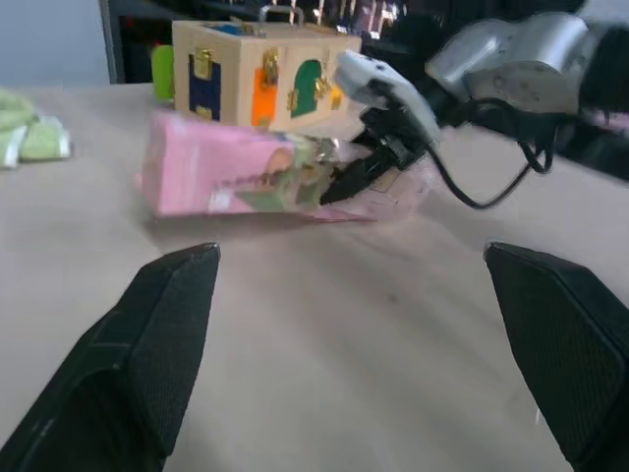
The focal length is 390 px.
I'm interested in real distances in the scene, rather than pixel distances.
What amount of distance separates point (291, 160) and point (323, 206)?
2.55 inches

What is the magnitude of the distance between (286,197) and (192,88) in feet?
0.885

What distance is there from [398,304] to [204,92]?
0.362 meters

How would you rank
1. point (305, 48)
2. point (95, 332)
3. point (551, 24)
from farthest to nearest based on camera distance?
point (305, 48) > point (551, 24) > point (95, 332)

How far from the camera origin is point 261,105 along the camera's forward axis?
486mm

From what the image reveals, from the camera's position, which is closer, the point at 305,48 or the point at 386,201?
the point at 386,201

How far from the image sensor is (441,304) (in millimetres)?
282

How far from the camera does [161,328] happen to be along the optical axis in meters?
0.067

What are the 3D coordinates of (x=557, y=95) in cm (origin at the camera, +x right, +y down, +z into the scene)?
(17.1, -10.0, 27.0)

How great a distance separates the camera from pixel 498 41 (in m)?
0.285

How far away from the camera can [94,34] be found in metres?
0.719

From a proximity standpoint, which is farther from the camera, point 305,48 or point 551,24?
point 305,48

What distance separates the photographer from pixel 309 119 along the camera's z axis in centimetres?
58.9

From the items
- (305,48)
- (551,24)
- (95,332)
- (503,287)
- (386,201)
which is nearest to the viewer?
(95,332)

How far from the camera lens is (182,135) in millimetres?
247

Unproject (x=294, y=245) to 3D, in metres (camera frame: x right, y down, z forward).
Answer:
(-0.017, 0.007, 0.324)

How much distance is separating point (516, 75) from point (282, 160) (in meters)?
0.179

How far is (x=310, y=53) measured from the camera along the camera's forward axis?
523 mm

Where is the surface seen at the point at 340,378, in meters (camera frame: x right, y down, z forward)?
(0.015, 0.079, 0.216)

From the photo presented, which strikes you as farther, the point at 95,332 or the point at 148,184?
the point at 148,184

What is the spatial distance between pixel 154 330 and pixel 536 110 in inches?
12.48

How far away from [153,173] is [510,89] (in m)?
0.267

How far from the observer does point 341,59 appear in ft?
0.917
